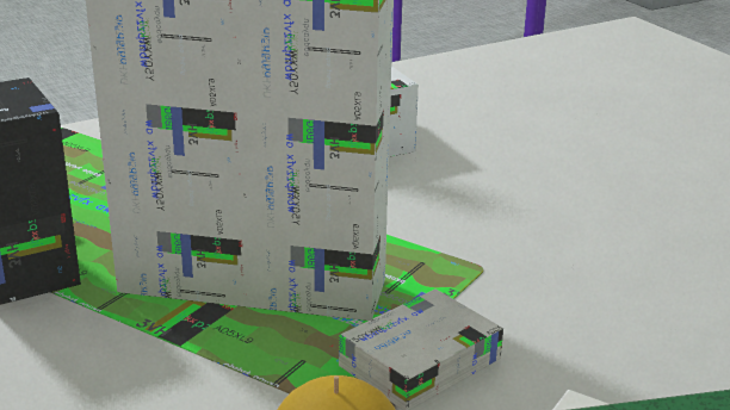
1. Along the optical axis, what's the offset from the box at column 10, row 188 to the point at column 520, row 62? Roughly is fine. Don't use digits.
Five hundred five millimetres.
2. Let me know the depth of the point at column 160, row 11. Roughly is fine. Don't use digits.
Seven hundred four millimetres.
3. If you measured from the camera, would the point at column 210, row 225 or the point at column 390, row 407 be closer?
The point at column 390, row 407.
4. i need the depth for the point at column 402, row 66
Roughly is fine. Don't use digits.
One thousand two hundred forty-nine millimetres.
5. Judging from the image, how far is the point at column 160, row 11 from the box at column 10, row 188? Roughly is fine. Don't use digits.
One hundred sixty-nine millimetres.
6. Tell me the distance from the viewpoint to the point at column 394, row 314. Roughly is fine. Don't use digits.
Seven hundred forty-five millimetres.
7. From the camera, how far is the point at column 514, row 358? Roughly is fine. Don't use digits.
Seven hundred forty-eight millimetres.
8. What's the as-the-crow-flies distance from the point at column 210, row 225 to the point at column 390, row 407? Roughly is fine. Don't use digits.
Two hundred twenty-six millimetres.
